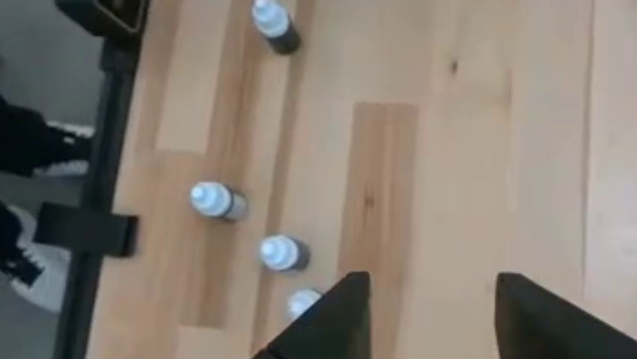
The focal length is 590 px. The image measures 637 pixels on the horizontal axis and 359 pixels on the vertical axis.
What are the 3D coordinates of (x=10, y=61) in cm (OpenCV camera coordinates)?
(-72.5, -27.9, 147.4)

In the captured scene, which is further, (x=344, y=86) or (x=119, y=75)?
(x=119, y=75)

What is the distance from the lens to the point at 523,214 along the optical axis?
1.032 ft

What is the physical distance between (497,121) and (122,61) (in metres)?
0.24

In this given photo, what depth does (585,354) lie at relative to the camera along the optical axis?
6.9 cm

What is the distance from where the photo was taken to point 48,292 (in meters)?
1.22

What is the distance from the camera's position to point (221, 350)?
1.106ft

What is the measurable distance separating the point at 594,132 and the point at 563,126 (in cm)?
1.7

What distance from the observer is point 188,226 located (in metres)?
0.36

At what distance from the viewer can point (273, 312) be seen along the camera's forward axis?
1.098 feet

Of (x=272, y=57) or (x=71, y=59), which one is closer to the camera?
(x=272, y=57)

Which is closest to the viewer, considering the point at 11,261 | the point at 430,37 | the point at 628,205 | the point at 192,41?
the point at 628,205

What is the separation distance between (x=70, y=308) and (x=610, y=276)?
0.31m

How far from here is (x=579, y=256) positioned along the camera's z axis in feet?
0.99

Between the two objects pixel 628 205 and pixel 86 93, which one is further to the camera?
pixel 86 93

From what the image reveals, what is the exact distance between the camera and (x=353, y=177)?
341 mm

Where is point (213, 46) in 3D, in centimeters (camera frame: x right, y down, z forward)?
(-6.4, -8.3, 37.9)

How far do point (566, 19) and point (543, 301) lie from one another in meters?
0.29

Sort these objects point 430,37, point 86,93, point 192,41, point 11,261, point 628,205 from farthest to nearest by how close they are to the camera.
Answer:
1. point 86,93
2. point 11,261
3. point 192,41
4. point 430,37
5. point 628,205

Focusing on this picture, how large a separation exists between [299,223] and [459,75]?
12.6 cm

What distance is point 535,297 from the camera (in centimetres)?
8.9

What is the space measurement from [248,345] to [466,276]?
0.419ft

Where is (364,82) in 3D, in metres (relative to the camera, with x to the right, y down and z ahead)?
(0.028, -0.057, 0.351)
